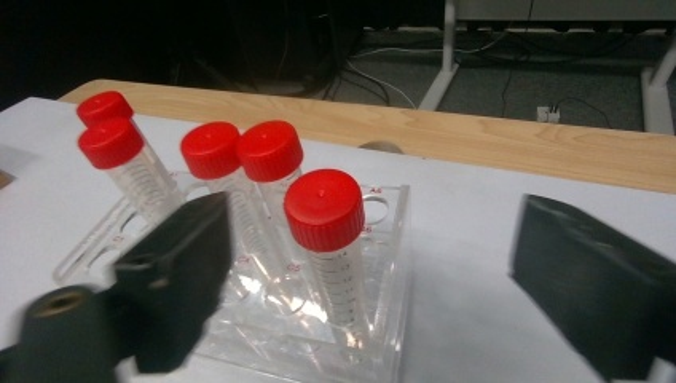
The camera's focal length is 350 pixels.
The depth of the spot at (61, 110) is 19 inches.
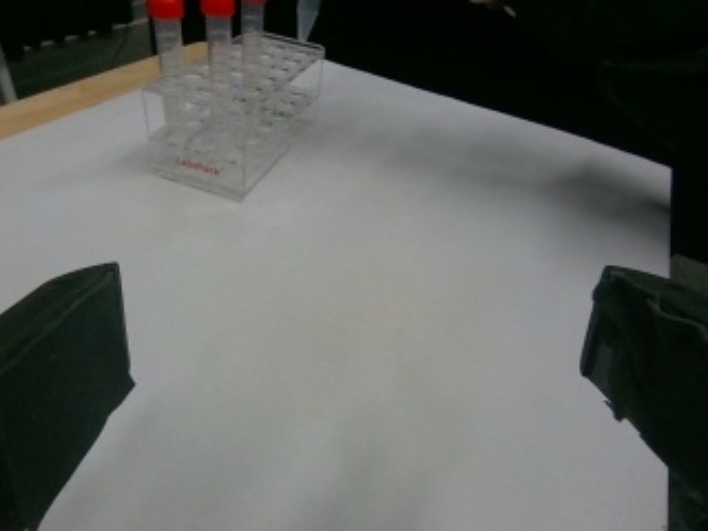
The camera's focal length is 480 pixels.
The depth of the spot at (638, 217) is 16 inches.
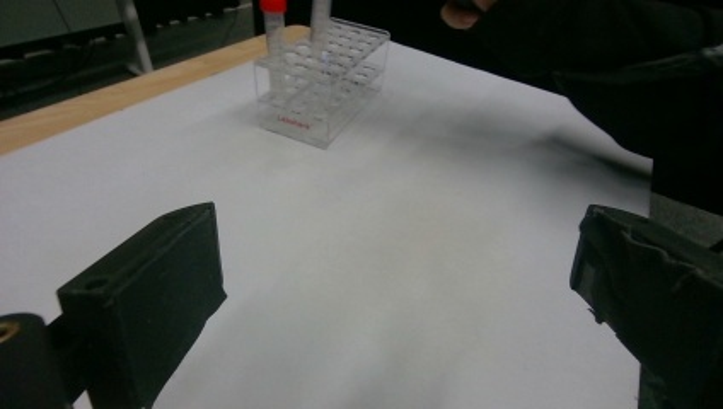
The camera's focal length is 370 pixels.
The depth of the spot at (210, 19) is 91 inches.
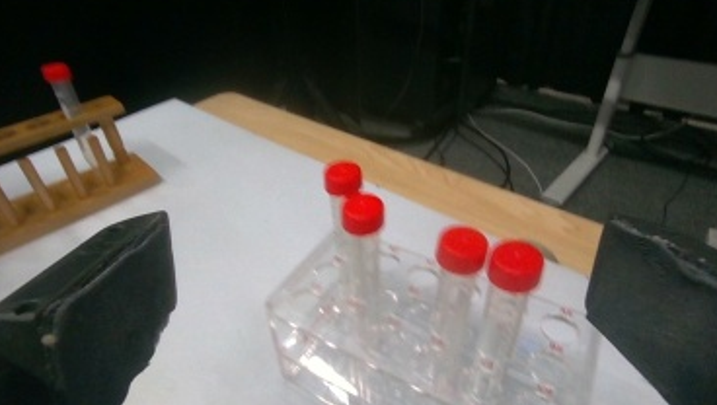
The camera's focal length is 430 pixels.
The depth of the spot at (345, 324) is 9 inches.
